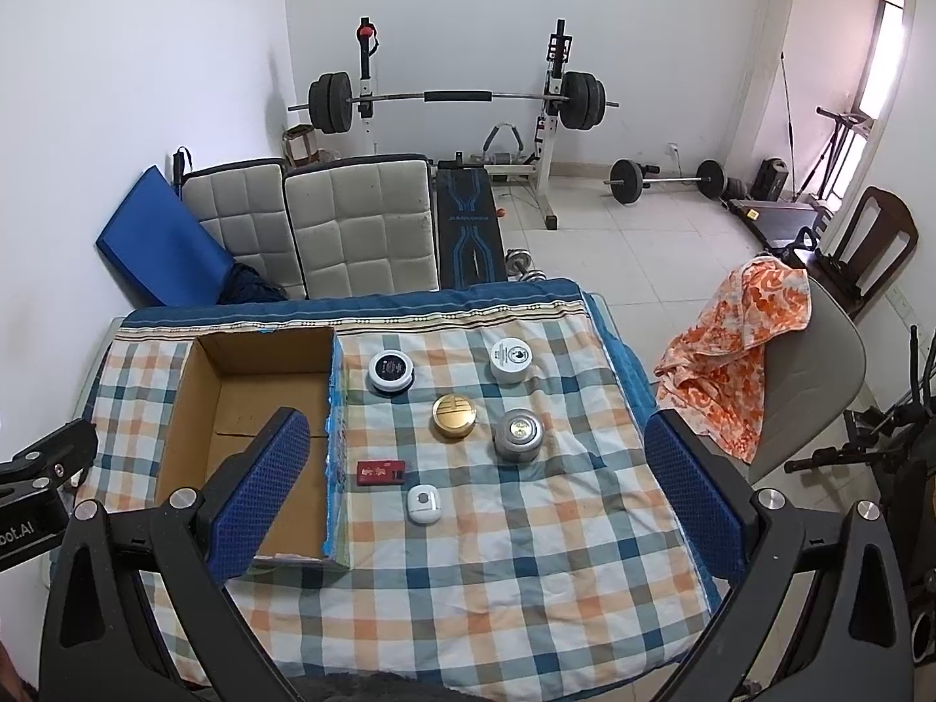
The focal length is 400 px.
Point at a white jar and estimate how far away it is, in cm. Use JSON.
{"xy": [510, 360], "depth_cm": 68.4}
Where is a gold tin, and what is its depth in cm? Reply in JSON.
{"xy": [454, 416], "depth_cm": 61.7}
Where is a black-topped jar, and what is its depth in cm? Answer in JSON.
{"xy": [391, 372], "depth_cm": 67.2}
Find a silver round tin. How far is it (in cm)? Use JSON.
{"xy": [519, 434], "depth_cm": 57.8}
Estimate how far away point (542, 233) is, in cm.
230.0
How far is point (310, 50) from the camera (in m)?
1.955
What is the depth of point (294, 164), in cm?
209.2
